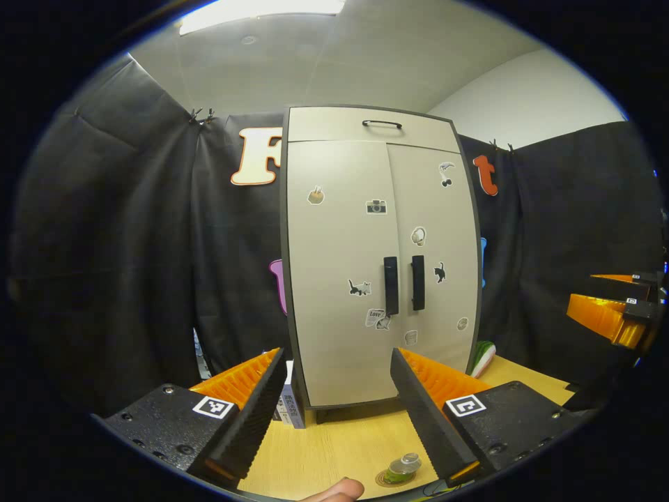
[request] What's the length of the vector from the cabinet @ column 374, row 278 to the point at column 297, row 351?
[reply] It's about 26.2 cm.
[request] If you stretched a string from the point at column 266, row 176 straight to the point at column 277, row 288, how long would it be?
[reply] It comes to 48.3 cm.
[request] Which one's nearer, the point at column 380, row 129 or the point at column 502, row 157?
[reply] The point at column 380, row 129 sits closer.
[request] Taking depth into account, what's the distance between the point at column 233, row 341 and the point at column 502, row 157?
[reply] Around 166.7 cm.
